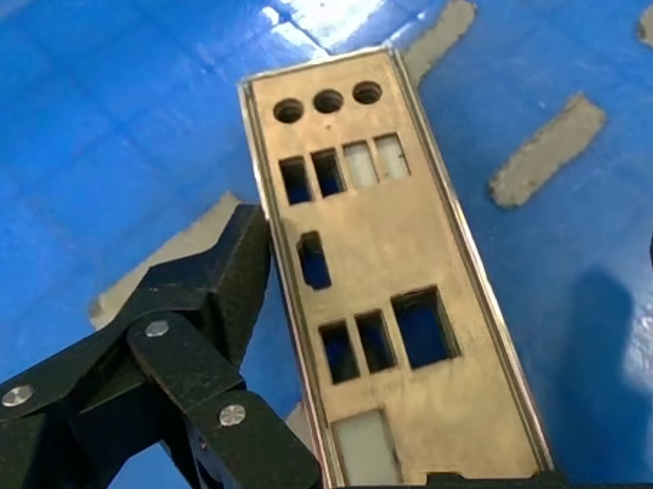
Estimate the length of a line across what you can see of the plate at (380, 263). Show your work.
Actual span ≈ 4.6 cm
Edges: (285, 301), (479, 255)
Apparent span = √((479 − 285)² + (301 − 255)²) = 199 px
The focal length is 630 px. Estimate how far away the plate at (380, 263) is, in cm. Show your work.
Distance = focal length × actual span ÷ apparent span = 630 × 4.6 ÷ 199 = 14.6 cm
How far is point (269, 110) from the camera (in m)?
0.163
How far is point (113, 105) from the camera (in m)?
0.179
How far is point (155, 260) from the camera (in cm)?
15.7
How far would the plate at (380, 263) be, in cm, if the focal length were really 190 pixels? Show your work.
Distance = focal length × actual span ÷ apparent span = 190 × 4.6 ÷ 199 = 4.4 cm
